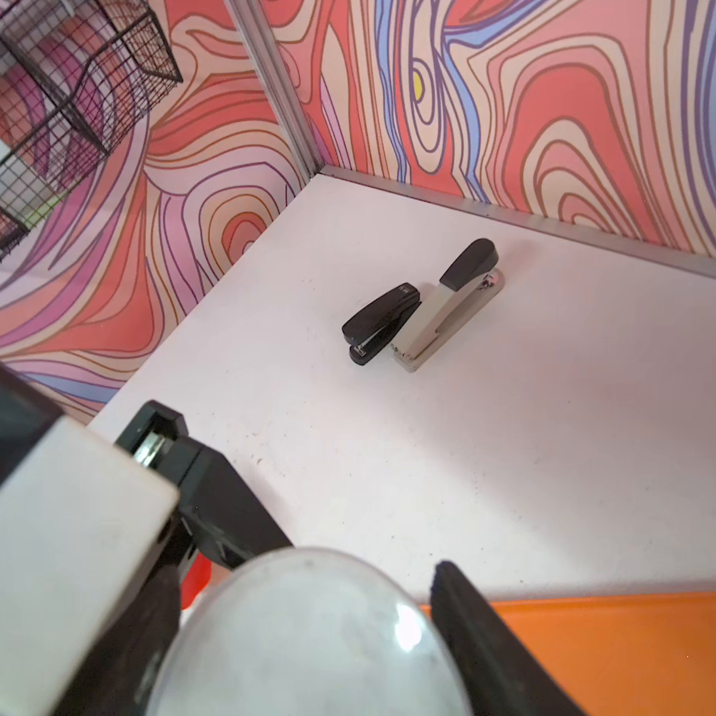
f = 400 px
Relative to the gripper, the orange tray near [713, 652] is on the right.
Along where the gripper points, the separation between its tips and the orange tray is 9.3 centimetres.
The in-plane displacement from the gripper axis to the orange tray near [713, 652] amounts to 26.1 centimetres right and 18.8 centimetres down.
